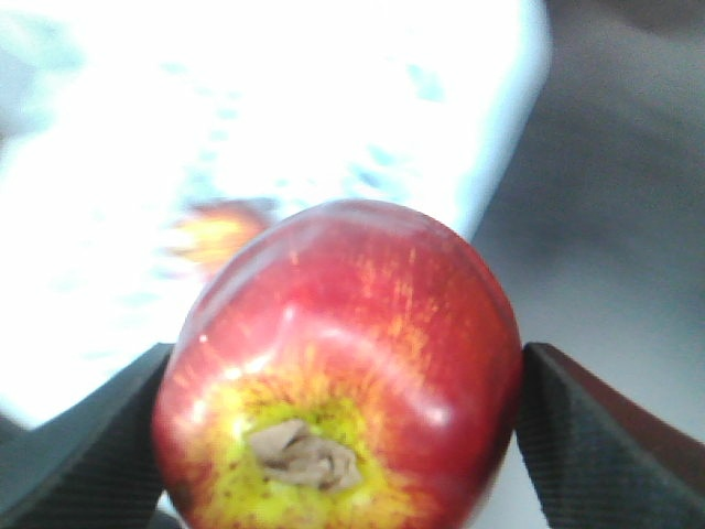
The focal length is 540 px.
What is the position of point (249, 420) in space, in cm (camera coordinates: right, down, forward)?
(-1.7, 2.9, 9.1)

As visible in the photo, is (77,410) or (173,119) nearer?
(77,410)

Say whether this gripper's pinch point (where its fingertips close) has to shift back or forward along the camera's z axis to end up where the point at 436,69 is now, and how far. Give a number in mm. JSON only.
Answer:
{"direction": "forward", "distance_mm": 177}

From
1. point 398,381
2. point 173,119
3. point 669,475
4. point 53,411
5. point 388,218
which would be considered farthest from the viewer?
point 173,119

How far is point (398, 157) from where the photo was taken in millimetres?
315

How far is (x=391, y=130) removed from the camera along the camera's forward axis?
1.038 ft

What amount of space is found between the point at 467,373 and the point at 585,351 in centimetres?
25.4

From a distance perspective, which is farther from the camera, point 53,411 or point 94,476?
point 53,411

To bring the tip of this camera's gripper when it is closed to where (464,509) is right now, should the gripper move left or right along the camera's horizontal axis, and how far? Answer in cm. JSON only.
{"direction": "right", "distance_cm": 1.9}

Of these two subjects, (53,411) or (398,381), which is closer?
(398,381)

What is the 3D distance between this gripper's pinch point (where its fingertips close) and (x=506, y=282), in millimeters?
229

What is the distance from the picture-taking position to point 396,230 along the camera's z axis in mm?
108

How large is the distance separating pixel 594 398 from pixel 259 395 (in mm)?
55

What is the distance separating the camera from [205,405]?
0.086m

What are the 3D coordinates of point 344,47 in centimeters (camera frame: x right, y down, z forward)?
(-0.4, -11.9, 32.7)

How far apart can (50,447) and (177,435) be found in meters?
0.018

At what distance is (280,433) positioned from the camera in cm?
9.0

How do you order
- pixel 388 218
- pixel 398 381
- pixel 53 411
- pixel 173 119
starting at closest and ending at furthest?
1. pixel 398 381
2. pixel 388 218
3. pixel 53 411
4. pixel 173 119

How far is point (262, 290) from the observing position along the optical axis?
0.318 feet

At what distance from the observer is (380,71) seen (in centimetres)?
31.6

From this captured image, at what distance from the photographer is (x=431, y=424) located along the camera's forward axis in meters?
0.108

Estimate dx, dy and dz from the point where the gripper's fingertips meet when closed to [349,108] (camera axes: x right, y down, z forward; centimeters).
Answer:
(-0.1, -11.3, 20.8)

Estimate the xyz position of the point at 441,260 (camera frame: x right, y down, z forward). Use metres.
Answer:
(0.017, 0.003, 0.105)

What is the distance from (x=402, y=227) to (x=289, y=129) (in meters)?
0.251

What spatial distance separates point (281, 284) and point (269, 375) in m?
0.016

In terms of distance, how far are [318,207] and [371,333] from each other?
0.122 feet

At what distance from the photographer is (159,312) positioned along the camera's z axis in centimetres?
33.9
